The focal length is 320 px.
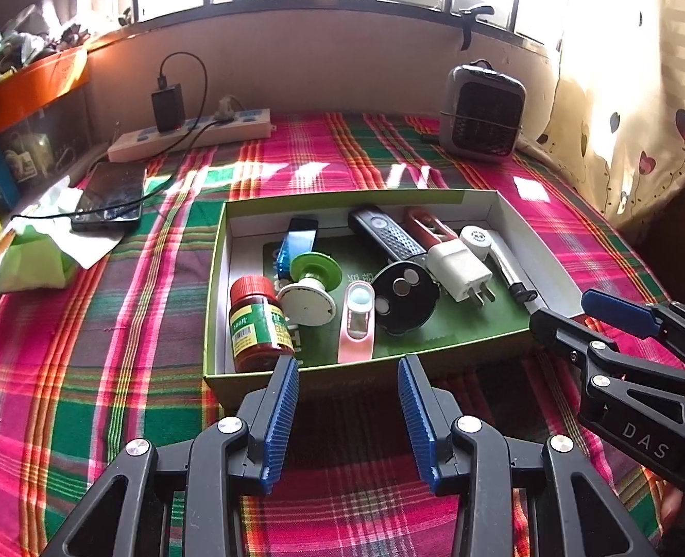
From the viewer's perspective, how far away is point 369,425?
0.500 feet

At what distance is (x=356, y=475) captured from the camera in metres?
0.133

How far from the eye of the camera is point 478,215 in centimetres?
28.0

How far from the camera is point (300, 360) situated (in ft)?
0.575

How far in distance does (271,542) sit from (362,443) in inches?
2.74

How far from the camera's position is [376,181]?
0.329 metres

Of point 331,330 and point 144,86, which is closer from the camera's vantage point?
point 331,330

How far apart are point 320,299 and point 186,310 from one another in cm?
9.7

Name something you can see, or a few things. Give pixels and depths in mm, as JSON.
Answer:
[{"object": "phone", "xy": [113, 195], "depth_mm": 263}, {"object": "red-capped bottle", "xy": [257, 324], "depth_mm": 152}]

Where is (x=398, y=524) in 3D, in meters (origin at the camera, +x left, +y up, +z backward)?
(-0.026, -0.116, -0.115)

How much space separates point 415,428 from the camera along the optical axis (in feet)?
0.284

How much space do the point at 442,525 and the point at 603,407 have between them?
0.093 metres

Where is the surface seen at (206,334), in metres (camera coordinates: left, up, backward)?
(0.065, -0.027, -0.142)

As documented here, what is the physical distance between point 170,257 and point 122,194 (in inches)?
5.08

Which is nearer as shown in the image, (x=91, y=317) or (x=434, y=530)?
(x=434, y=530)

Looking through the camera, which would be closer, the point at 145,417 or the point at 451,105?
the point at 145,417

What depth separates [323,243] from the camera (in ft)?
0.814

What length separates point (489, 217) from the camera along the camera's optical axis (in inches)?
11.10
